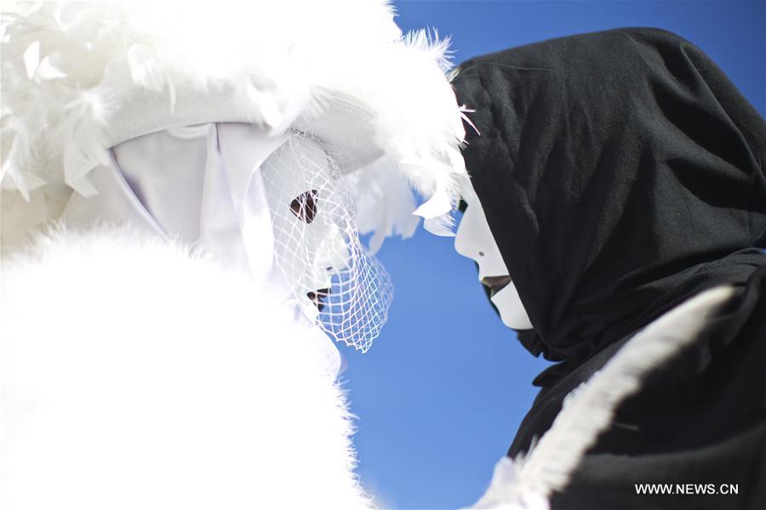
Tell me the distance from the viewpoint to the white netting veil at (324, 244).
Approx. 88.2 centimetres.
Could you work out the distance between the white netting veil at (324, 244) and the white face mask at (488, 262)?
Approx. 22.1 centimetres.
